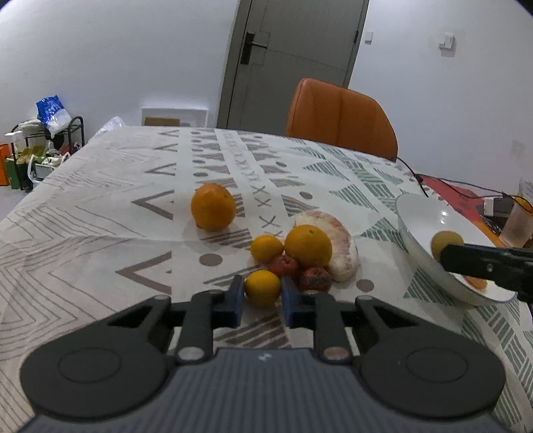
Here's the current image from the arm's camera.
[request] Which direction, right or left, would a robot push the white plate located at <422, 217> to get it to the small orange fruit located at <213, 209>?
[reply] Left
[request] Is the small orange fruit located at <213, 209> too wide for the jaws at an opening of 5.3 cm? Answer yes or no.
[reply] No
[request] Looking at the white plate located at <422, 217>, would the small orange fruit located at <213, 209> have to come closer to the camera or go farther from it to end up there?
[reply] Farther
